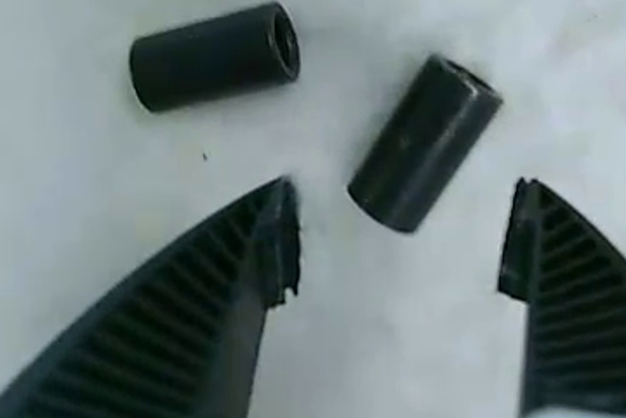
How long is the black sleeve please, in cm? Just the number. 3.8
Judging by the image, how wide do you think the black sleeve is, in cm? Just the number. 1.8
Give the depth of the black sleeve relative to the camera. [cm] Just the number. 16.7
